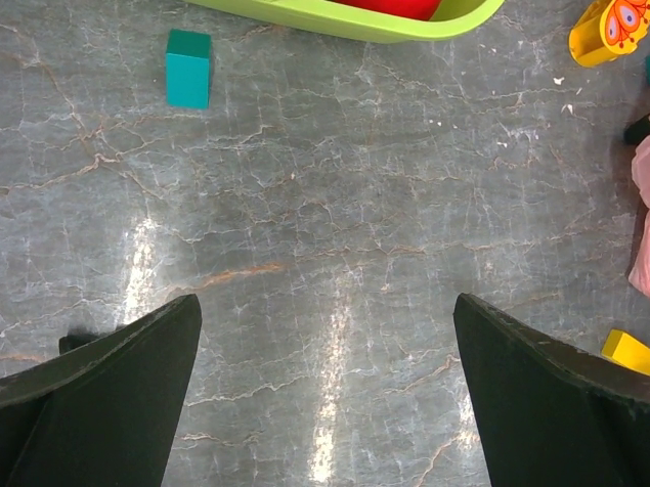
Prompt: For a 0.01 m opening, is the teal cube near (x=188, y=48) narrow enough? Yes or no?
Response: no

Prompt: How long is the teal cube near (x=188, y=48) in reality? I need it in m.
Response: around 0.048 m

